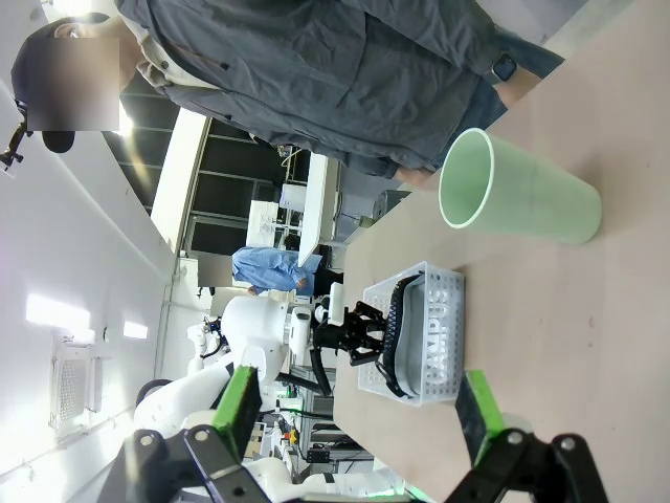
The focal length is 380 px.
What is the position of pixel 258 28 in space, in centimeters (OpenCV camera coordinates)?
(-10.1, -34.0, 47.5)

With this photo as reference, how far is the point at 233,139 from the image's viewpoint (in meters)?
5.236

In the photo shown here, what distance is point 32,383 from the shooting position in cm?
275.0

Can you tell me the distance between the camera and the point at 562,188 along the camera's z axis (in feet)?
0.937

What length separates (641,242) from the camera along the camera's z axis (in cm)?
26.8

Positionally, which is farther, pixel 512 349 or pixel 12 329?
pixel 12 329

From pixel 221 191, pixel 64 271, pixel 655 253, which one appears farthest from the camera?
pixel 221 191

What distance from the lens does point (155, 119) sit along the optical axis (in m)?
4.573

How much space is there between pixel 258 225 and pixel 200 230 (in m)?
1.264

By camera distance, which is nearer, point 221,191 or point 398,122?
point 398,122

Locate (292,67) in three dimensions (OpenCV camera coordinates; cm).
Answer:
(-5.4, -29.9, 53.0)

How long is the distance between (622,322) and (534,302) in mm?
156

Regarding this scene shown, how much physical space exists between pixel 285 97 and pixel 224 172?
506.4 centimetres

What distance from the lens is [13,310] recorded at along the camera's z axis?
248.5cm

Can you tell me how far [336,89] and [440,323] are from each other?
38.8cm

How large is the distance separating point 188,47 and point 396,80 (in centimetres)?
33.4

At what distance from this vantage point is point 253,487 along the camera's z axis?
0.244 ft

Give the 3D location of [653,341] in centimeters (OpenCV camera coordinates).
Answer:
(28.8, 6.8, 24.3)

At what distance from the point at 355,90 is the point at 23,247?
3.376m

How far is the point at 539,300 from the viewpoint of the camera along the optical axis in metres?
0.431

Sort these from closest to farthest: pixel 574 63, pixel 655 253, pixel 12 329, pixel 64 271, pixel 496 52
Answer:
pixel 655 253 → pixel 574 63 → pixel 496 52 → pixel 12 329 → pixel 64 271

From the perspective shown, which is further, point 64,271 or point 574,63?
point 64,271

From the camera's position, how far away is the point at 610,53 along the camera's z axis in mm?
279
